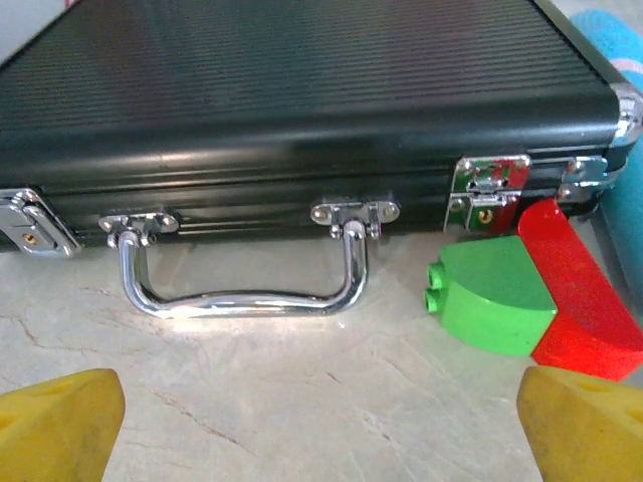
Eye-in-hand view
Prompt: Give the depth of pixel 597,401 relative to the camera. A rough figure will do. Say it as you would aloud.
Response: Seventy-two millimetres.

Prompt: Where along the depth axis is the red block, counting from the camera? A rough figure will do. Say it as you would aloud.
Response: One hundred twenty-one millimetres.

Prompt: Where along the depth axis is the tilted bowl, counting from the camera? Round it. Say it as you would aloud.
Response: Not in view.

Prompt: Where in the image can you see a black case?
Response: 301,100

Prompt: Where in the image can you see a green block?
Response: 493,295

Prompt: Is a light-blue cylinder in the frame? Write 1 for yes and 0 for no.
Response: 1

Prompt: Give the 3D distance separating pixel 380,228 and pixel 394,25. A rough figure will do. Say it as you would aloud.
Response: One hundred seven millimetres.

